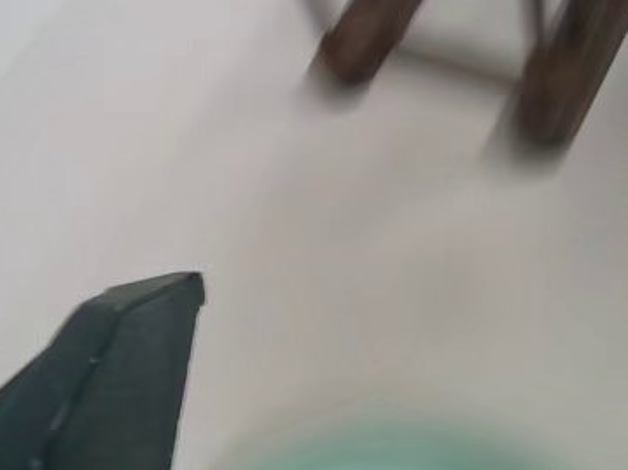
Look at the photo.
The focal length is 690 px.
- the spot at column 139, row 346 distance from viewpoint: 0.082 m
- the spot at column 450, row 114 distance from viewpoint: 0.278 m
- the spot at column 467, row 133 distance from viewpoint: 0.272 m
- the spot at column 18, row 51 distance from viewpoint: 0.391 m
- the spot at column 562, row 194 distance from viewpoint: 0.247 m
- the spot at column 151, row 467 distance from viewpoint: 0.083 m
